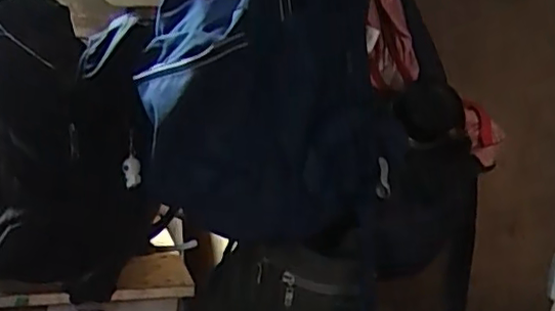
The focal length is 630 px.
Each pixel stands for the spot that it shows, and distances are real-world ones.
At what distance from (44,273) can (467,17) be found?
69.6 centimetres

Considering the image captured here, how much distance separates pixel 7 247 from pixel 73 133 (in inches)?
7.33

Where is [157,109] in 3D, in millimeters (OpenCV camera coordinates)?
(-136, -52, 712)

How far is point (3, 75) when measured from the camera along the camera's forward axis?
0.793 m

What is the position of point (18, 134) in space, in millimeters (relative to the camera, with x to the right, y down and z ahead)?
(-331, -27, 800)

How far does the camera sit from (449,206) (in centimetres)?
72.9

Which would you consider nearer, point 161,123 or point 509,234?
point 161,123

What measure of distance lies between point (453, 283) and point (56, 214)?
56.7 cm

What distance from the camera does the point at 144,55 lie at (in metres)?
0.800

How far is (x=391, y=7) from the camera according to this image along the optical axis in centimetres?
83.7

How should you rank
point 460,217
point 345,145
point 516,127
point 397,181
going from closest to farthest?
point 345,145 < point 397,181 < point 460,217 < point 516,127

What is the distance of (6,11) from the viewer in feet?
2.915

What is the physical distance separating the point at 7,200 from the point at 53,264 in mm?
111

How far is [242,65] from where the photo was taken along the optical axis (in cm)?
61.9

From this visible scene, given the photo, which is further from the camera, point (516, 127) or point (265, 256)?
point (516, 127)

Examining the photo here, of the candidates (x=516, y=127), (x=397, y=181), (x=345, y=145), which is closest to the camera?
(x=345, y=145)

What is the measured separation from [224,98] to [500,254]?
641mm

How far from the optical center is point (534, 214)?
1.014m

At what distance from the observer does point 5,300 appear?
0.809m

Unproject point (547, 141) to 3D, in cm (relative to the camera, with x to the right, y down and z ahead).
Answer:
(42.5, -2.2, 100.9)

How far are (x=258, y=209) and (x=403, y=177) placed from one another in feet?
0.557

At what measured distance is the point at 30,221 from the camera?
32.60 inches
